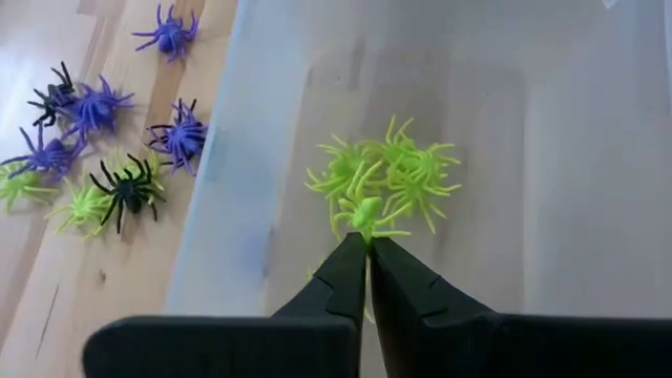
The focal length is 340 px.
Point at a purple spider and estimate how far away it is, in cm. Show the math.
Position in the image: (183, 138)
Edge pixels: (153, 137), (205, 137)
Apparent size = 205 - 153 = 52 px
Physical size ≈ 2.6 cm
Depth = focal length × physical size / apparent size = 340 × 2.6 / 52 = 17.0 cm
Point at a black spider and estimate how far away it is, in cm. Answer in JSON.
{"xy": [131, 192], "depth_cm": 15.4}
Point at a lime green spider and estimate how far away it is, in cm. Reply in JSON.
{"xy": [22, 187], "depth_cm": 16.1}
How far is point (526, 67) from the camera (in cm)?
16.9
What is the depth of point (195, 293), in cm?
14.7
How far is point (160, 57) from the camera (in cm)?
17.7
